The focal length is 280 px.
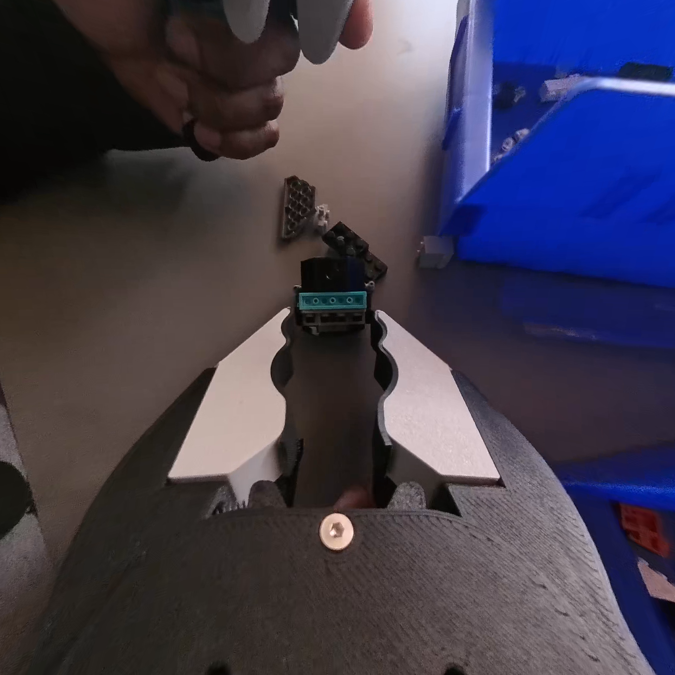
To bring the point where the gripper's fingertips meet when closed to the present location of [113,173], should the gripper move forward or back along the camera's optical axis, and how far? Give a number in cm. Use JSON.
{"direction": "forward", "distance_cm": 4.8}

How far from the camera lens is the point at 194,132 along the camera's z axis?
148 millimetres

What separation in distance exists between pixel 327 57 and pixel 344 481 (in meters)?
0.186

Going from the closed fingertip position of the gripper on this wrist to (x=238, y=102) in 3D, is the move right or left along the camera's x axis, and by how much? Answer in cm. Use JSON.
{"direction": "left", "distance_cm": 4.5}

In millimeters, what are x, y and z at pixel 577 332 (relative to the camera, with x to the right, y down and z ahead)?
(136, -3, 160)

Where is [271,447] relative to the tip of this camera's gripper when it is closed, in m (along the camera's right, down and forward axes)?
(-0.014, 0.041, -0.084)

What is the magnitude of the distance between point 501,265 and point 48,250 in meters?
0.289

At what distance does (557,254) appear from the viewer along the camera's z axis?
0.490 feet

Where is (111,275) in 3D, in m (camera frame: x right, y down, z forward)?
(-0.142, -0.039, 0.178)

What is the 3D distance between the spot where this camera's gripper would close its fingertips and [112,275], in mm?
144

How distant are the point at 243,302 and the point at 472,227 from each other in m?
0.131

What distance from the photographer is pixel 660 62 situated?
0.209 m

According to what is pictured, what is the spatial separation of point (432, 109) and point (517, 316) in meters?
0.168

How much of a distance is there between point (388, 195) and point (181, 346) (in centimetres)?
16.2

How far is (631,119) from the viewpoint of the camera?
7.9 centimetres

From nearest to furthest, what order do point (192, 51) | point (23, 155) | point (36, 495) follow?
point (192, 51) → point (36, 495) → point (23, 155)

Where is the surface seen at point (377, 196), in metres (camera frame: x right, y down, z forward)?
(0.027, -0.095, 0.190)

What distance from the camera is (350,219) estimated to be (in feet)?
0.610

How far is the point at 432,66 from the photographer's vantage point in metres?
0.225

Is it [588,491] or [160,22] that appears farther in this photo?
[160,22]

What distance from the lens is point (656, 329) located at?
15.9cm

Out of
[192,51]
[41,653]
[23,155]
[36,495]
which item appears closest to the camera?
[41,653]

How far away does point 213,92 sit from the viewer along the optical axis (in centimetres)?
13.0

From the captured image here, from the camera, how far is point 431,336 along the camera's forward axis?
162 millimetres

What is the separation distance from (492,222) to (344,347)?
95 mm

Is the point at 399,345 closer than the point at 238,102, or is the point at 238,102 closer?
the point at 399,345

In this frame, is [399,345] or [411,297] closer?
[399,345]
